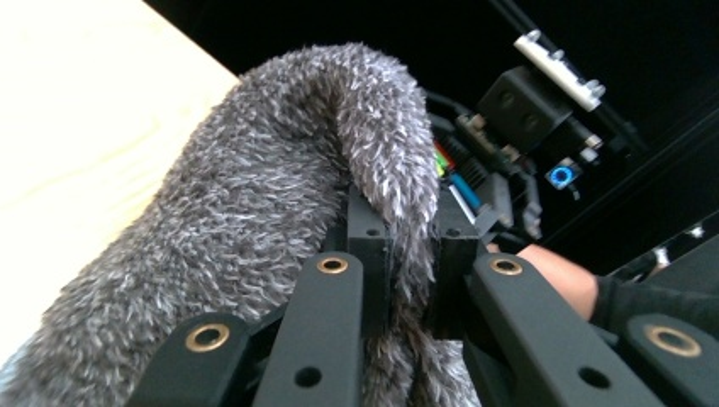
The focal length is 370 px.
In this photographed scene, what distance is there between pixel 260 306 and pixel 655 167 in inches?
50.38

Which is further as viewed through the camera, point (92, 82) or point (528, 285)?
point (92, 82)

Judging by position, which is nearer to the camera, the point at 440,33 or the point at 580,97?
the point at 580,97

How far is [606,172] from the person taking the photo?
114.8cm

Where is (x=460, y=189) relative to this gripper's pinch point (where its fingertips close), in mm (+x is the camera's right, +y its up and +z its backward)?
(49, 11, -104)

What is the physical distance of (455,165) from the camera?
0.219 meters

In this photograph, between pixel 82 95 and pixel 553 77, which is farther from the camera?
pixel 82 95

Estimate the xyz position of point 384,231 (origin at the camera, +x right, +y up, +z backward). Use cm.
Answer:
(0.5, -0.6, -8.1)

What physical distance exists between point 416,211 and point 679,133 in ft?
4.144

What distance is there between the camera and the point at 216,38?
1.113 m

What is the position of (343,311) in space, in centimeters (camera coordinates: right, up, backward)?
(-0.3, -1.8, -6.0)

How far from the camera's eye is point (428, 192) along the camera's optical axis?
8.8 cm

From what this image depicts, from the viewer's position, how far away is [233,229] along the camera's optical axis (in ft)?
0.353

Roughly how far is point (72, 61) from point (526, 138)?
330 mm

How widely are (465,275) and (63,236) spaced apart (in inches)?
7.90

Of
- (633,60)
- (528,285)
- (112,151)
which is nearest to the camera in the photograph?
(528,285)

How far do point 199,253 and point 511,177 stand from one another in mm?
171

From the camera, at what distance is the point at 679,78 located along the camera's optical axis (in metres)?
1.023

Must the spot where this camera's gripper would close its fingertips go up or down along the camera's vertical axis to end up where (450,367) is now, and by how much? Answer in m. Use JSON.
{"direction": "down", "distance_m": 0.038}

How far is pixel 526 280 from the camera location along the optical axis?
0.219ft

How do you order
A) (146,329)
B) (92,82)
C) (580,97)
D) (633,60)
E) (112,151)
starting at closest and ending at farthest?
(146,329)
(580,97)
(112,151)
(92,82)
(633,60)

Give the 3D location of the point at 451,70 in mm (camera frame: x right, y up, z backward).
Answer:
(280, 403, -1110)

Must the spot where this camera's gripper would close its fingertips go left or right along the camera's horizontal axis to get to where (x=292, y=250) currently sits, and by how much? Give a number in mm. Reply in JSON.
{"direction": "left", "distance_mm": 28}

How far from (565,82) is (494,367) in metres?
0.169

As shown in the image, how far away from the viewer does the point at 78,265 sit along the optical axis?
179 mm

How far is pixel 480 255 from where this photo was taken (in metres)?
0.080

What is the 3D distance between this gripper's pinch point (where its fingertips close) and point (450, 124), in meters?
0.123
